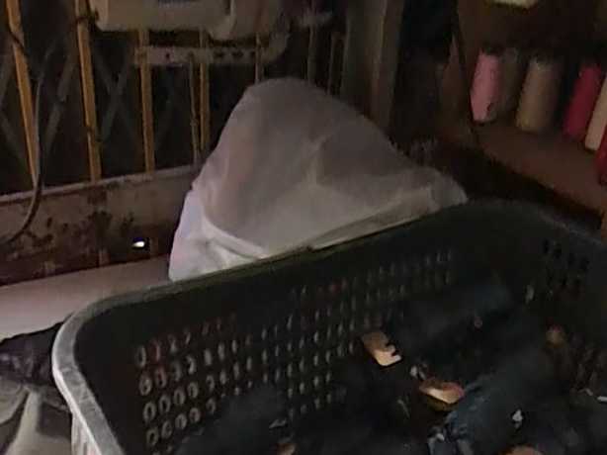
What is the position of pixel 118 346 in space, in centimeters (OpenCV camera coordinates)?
(-15.6, 10.0, 53.3)

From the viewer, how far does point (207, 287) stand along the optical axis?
22.54 inches

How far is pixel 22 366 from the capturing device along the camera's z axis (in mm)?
730

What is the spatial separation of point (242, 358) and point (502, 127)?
1.850 ft

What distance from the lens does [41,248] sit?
2.952 feet

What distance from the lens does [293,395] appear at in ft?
2.17

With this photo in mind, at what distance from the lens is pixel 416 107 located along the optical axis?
1.07 metres

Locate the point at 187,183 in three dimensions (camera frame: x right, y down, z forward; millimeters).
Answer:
(-169, -64, 921)

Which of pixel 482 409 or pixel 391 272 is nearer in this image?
pixel 482 409

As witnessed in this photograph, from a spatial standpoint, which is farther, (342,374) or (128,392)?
(342,374)

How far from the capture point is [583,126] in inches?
35.34

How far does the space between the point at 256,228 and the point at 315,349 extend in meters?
0.18

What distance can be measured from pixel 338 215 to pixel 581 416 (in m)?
0.35

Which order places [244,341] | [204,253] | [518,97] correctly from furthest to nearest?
1. [518,97]
2. [204,253]
3. [244,341]

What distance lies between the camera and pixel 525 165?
97.4 cm

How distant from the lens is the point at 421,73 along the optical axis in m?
1.02

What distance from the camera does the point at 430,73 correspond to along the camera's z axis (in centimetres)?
102.4

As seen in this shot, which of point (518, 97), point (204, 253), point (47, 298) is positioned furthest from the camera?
point (47, 298)

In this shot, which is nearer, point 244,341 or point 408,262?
point 244,341

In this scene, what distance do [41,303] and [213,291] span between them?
2.193ft

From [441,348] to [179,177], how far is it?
0.44 meters

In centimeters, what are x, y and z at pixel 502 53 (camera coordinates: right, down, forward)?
(27.8, -24.2, 88.6)

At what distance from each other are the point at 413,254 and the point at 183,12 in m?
0.37
